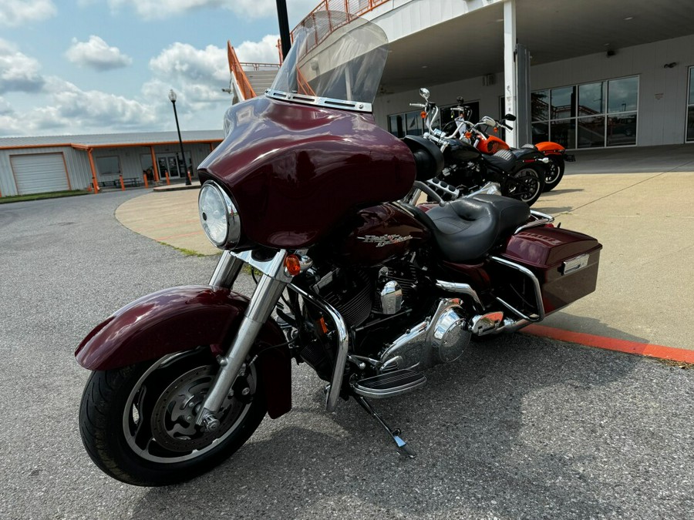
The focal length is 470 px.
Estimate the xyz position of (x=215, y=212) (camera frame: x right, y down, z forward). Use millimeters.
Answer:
(-523, -190, 1878)

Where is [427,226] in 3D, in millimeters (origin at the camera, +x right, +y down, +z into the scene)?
(423, -174, 2479)

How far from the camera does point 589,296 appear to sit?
4.07 metres

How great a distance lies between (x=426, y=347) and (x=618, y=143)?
20.3 m

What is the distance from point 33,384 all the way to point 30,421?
1.95 feet

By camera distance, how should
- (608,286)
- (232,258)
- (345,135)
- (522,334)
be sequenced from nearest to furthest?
(345,135) → (232,258) → (522,334) → (608,286)

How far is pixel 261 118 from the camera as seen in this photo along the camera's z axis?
2008 mm

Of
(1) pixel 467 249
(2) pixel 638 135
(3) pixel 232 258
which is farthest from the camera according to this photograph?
(2) pixel 638 135

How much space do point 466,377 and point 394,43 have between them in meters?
13.3

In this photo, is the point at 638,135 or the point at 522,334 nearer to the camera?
the point at 522,334

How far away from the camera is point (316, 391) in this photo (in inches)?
116

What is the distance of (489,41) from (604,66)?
254 inches

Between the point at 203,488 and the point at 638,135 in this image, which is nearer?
the point at 203,488

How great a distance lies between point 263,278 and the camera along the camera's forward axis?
2039mm

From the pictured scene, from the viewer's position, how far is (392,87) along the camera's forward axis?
24906 millimetres

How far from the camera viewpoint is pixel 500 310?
9.90 ft

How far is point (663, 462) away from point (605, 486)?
34 centimetres

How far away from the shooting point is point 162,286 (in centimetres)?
542

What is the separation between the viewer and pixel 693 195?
289 inches

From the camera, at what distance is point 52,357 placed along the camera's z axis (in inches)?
149

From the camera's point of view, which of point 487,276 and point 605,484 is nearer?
point 605,484

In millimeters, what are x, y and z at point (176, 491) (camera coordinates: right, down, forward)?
(-775, 1054, 2152)

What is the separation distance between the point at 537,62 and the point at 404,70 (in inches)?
231
